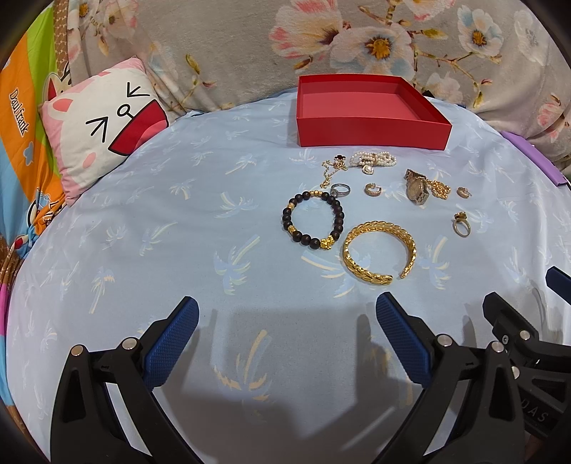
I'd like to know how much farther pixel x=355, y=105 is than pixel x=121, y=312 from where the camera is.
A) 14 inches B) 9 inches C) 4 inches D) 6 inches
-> B)
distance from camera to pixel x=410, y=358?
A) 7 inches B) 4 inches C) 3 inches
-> C)
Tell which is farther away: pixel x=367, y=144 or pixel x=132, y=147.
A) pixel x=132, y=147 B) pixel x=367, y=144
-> A)
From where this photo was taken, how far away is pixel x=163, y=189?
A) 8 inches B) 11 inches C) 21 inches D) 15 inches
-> B)
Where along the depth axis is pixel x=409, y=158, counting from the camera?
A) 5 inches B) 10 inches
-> B)
